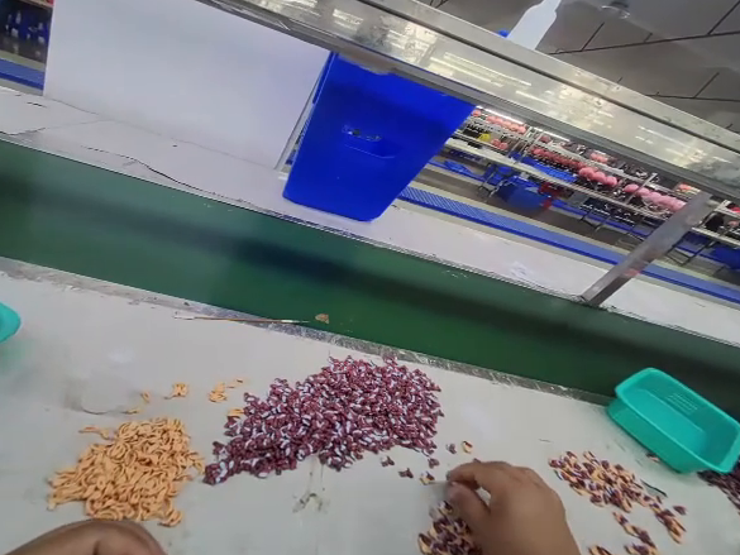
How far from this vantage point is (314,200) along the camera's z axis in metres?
0.96

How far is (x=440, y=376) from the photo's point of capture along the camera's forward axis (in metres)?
0.60

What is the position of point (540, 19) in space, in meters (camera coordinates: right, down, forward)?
(0.175, -0.349, 0.369)

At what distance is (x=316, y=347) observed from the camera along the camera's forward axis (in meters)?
0.55

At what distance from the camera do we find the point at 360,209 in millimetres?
989

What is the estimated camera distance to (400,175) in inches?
36.30

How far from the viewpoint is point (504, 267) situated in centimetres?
114.2

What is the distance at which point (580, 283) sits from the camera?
4.114ft

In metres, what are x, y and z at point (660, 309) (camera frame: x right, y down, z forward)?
(0.923, 0.124, 1.379)

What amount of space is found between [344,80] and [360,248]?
18.51 inches

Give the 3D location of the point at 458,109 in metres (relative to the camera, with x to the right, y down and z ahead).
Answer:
(0.193, -0.485, 0.823)

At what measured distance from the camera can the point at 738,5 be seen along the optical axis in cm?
441.6

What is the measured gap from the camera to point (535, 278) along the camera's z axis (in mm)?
1160
